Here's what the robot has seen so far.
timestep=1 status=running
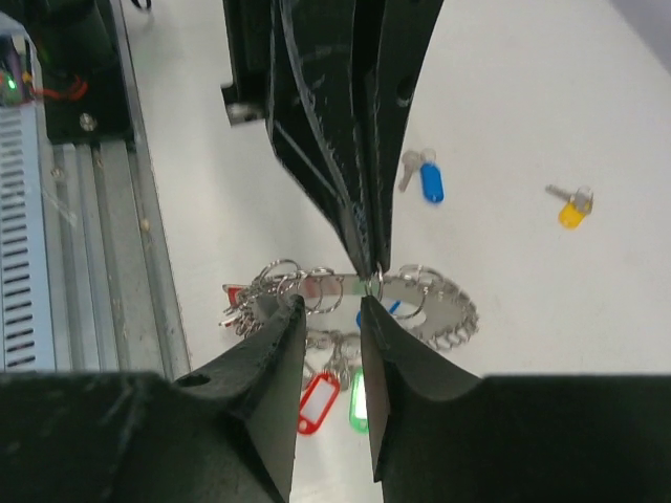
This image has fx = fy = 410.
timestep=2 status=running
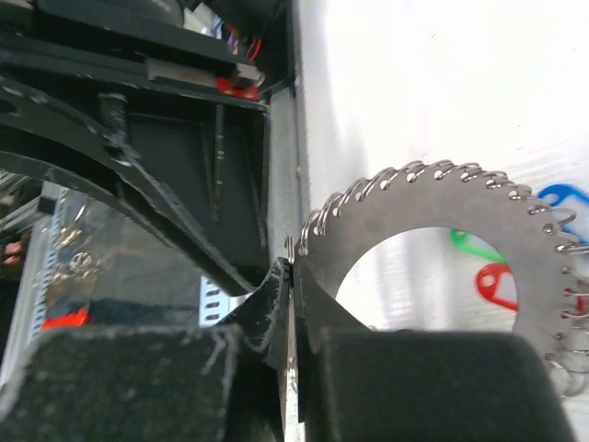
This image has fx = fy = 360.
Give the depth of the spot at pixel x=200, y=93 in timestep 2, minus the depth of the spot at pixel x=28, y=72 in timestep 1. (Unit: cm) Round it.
-25 centimetres

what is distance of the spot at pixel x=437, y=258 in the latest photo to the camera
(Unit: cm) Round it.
around 22 centimetres

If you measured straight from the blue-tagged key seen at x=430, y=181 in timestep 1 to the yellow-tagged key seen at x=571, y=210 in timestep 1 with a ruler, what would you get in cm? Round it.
around 16 centimetres

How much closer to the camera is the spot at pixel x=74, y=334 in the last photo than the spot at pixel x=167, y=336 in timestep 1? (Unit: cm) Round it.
28 centimetres

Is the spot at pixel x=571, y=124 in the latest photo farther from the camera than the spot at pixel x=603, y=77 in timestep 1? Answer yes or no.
no

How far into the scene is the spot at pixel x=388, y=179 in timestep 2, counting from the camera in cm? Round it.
around 15 centimetres

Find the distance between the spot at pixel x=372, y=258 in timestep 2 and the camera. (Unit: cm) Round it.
around 24 centimetres

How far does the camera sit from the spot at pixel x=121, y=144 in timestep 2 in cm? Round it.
around 12 centimetres

